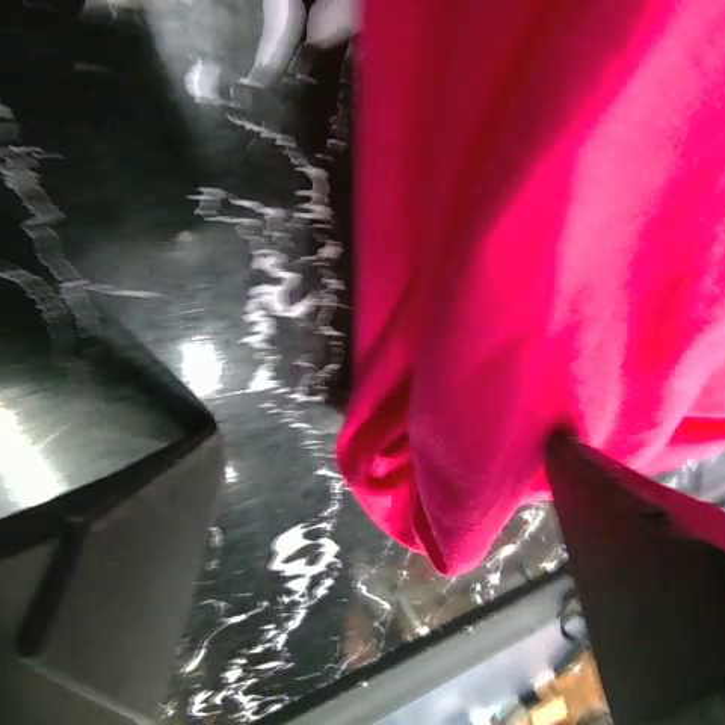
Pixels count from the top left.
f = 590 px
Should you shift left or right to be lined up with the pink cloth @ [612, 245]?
right
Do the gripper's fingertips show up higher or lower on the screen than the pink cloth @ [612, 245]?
lower
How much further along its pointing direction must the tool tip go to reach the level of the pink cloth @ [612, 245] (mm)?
8 millimeters
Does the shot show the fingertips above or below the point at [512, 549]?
above
